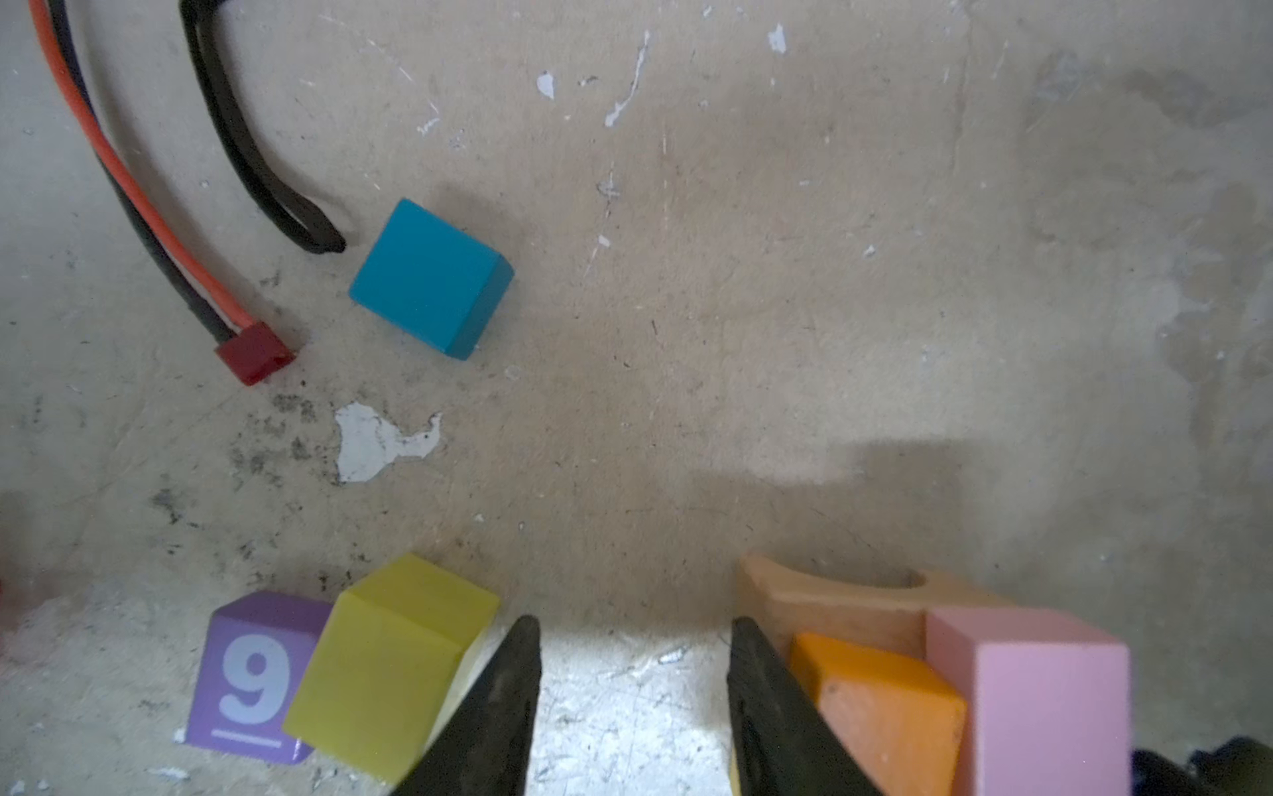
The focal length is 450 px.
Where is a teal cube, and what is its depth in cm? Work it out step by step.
Location: (431, 280)
Opposite edges: (404, 330), (461, 231)
Size in the image = sqrt((461 - 404)^2 + (330 - 231)^2) = 114 px
Real size ≈ 2.8 cm
Distance from the camera = focal length * real size / size in the image = 450 * 2.8 / 114 = 11.1 cm
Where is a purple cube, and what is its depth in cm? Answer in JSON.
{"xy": [262, 631], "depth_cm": 10.9}
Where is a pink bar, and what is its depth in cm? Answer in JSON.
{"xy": [1041, 672], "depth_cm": 8.1}
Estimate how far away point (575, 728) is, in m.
0.123
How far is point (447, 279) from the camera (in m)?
0.115
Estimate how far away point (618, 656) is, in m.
0.125
